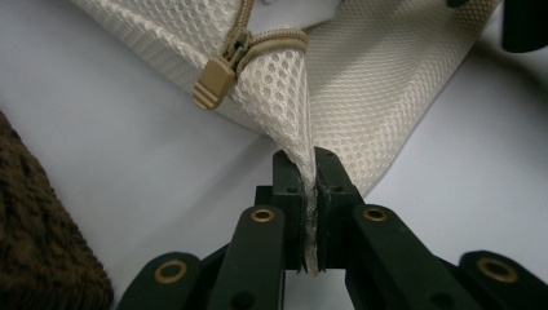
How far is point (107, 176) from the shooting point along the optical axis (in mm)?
117

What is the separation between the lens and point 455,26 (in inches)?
6.86

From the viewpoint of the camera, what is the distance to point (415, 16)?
6.98 inches

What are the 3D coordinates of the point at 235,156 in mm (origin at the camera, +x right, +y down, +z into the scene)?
(-17, 1, 125)

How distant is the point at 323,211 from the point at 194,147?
74 mm

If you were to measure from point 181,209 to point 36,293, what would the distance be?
5.4cm

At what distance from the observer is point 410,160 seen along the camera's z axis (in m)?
0.13

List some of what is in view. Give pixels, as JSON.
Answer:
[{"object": "mesh", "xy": [304, 122]}]

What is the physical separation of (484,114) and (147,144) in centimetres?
17.0

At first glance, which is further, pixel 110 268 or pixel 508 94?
pixel 508 94

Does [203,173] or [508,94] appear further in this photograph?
[508,94]

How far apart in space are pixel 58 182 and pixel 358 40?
166 millimetres

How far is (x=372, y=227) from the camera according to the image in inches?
2.43

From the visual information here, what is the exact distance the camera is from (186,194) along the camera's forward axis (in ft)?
0.38

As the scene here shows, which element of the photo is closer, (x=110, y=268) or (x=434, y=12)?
(x=110, y=268)

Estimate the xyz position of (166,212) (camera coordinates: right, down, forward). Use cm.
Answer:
(-4.3, 2.3, 11.1)

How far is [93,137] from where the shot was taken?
125mm

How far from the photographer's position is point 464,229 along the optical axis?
0.12 m
